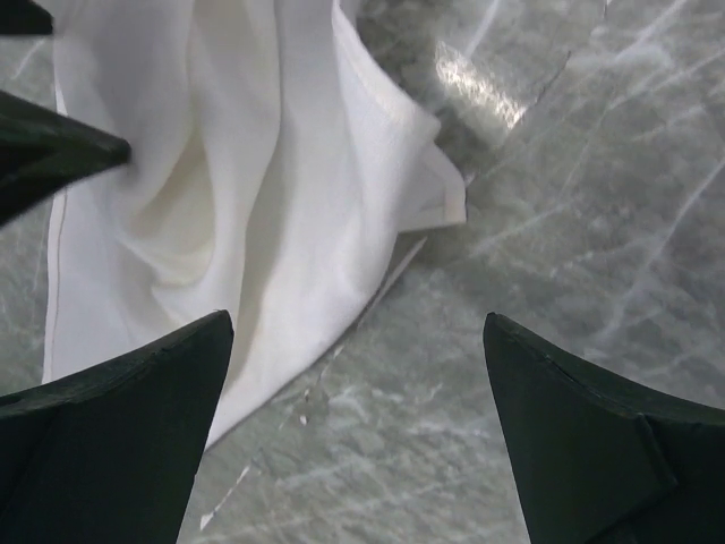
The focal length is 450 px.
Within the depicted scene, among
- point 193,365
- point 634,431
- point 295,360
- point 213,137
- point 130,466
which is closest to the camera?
point 634,431

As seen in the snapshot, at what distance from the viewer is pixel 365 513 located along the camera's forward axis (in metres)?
0.275

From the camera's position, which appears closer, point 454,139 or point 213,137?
point 454,139

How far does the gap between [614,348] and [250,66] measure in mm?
222

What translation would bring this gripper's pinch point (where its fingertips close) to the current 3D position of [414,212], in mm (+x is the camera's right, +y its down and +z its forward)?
(26, -46, 64)

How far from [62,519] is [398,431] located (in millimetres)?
196

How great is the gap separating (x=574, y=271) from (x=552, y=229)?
21mm

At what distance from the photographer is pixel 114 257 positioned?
0.919 ft

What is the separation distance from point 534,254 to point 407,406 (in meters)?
0.107

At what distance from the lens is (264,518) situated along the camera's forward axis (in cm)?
30.8

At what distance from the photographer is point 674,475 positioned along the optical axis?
56 mm

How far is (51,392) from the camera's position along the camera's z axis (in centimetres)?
8.2

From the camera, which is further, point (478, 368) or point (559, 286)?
point (478, 368)

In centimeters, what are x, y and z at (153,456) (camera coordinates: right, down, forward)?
(-4.9, 4.2, 9.9)

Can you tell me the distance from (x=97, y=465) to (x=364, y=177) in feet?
0.365

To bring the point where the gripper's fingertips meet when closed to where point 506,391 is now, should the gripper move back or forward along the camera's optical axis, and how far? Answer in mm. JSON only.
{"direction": "back", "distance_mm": 23}

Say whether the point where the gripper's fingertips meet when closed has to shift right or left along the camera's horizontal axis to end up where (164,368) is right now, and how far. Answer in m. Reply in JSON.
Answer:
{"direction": "left", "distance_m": 0.043}

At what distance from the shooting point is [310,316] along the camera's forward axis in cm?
22.8

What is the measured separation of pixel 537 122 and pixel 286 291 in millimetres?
151

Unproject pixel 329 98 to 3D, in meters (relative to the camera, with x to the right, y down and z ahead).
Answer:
(-0.021, -0.084, 0.217)

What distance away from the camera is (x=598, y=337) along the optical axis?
0.200 m

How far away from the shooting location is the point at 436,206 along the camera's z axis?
0.208 metres

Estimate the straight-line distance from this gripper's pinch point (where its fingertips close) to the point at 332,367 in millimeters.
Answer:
114

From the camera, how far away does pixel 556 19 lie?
0.578ft

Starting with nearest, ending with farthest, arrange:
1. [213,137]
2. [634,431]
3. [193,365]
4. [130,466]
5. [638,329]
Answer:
1. [634,431]
2. [130,466]
3. [193,365]
4. [638,329]
5. [213,137]

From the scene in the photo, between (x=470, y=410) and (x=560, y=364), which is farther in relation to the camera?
(x=470, y=410)

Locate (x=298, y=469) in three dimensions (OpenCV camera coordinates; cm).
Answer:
(-4.7, 12.9, 28.5)
